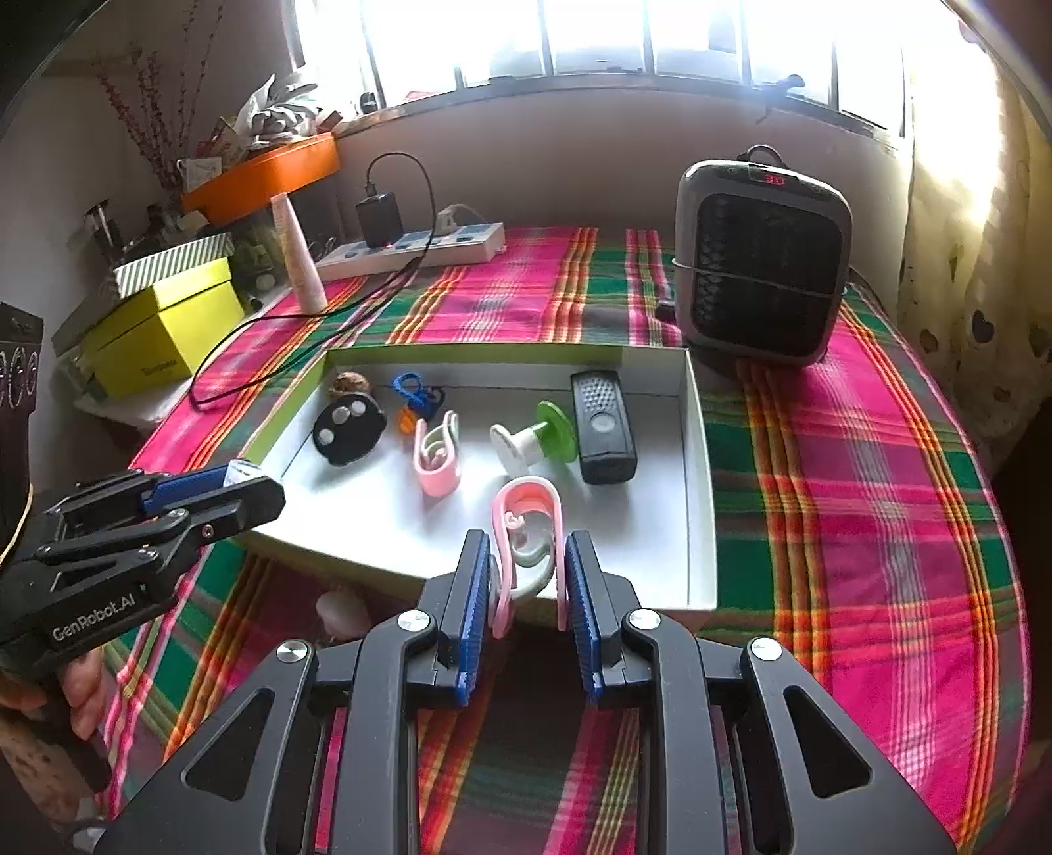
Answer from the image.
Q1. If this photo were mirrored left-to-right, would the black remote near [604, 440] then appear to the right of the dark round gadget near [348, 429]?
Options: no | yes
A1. no

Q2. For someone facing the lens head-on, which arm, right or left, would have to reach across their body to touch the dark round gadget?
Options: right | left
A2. left

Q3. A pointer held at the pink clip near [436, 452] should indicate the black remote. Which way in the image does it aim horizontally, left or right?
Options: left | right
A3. right

